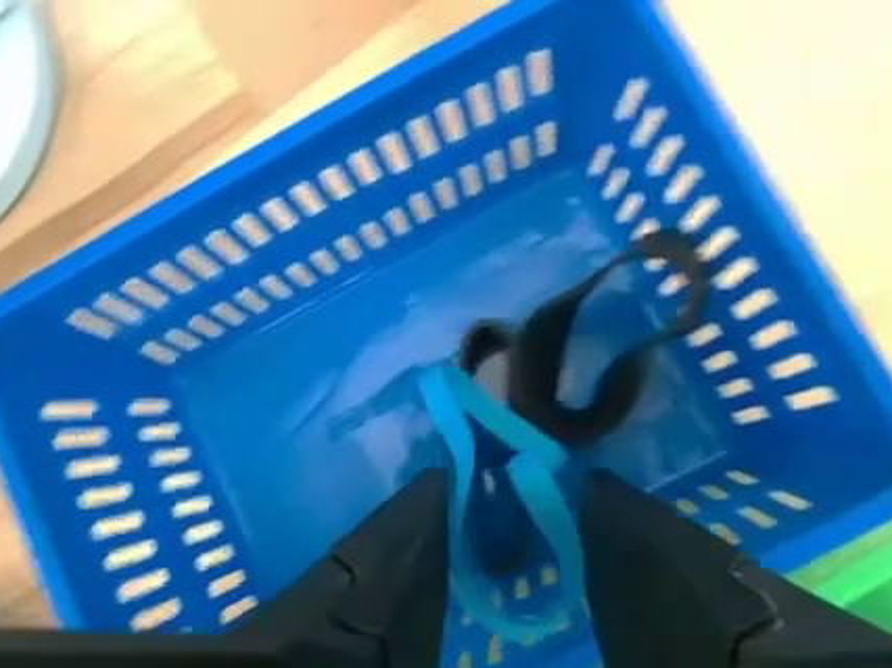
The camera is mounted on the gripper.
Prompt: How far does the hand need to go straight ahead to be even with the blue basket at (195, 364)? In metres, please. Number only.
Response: 0.077

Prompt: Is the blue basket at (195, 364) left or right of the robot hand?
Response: left

